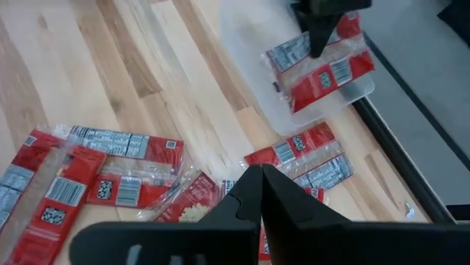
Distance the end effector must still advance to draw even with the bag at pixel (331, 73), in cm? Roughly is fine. roughly 26 centimeters
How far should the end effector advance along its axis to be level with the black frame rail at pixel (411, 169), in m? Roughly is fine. roughly 0.28 meters
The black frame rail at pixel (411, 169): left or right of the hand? right
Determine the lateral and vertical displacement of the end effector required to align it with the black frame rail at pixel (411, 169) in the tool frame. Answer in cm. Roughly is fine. 31 centimeters to the right, 16 centimeters down
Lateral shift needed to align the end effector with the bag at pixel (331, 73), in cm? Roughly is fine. 13 centimeters to the right
